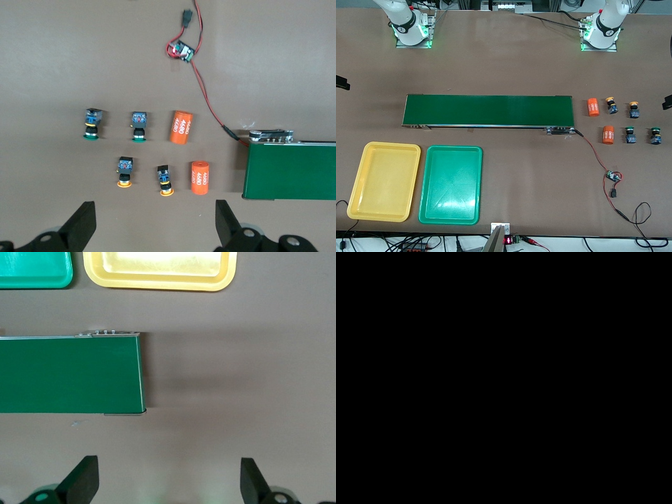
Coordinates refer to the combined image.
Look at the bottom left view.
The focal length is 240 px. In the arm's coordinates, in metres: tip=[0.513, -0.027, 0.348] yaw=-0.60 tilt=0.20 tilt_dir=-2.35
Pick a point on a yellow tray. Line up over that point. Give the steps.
Yellow tray: at (160, 255)
Where the gripper would land: (187, 351)
Error right in the image ≈ -0.047 m
Error up in the image ≈ 0.179 m
Image right, in the arm's axes = (cos(yaw), sin(yaw)) = (cos(-0.60), sin(-0.60)) = (0.825, -0.565)
Image up, in the arm's axes = (-sin(yaw), cos(yaw)) = (0.565, 0.825)
Move = error right × image right + error up × image up = -0.047 × (0.825, -0.565) + 0.179 × (0.565, 0.825) = (0.062, 0.174) m
New position = tip + move = (0.513, -0.027) + (0.062, 0.174) = (0.575, 0.147) m
Distance to move = √(0.062² + 0.174²) = 0.185 m
Lined up before the move (within 0.02 m)? 0.185 ≥ 0.02, so no
